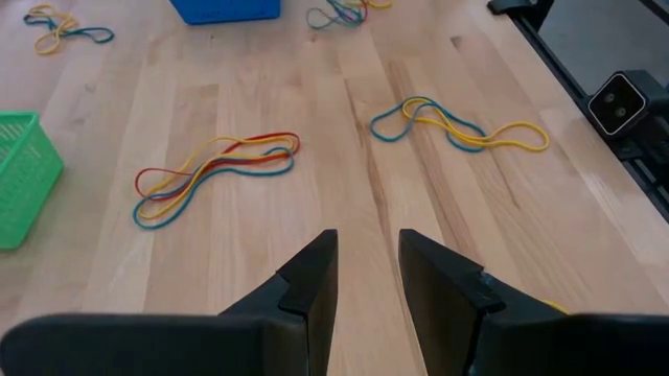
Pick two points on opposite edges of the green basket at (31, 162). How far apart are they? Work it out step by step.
Real size ~ 9.6 cm
Edges: (31, 112), (31, 226)
Size in pixels = 226 - 112 = 114 px
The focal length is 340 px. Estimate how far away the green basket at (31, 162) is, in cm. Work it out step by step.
Depth = focal length * real size / size in pixels = 340 * 9.6 / 114 = 28.6 cm
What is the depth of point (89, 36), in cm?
44.0
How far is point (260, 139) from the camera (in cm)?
33.4
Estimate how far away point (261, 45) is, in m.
0.419
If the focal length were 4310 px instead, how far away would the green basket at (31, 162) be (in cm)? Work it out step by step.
Depth = focal length * real size / size in pixels = 4310 * 9.6 / 114 = 362.9 cm
